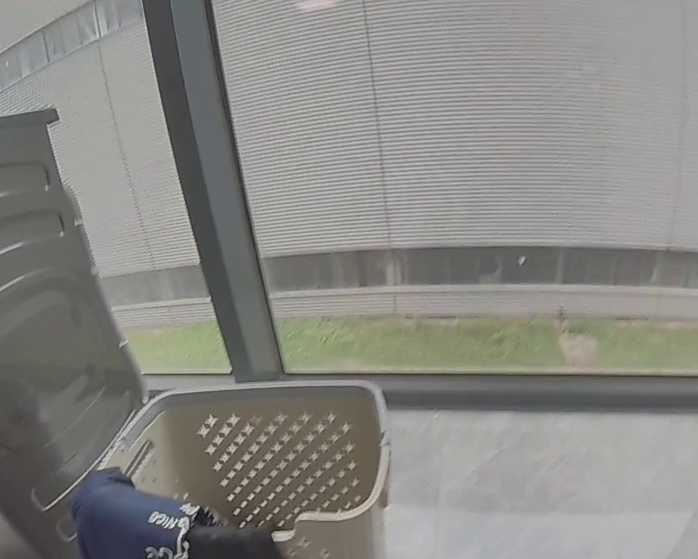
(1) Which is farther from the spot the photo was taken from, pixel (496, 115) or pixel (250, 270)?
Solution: pixel (250, 270)
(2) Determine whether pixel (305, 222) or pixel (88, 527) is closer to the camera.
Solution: pixel (88, 527)
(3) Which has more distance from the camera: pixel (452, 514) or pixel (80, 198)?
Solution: pixel (80, 198)
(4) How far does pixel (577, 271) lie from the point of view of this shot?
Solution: about 98.3 centimeters
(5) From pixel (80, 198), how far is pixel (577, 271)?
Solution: about 135.0 centimeters
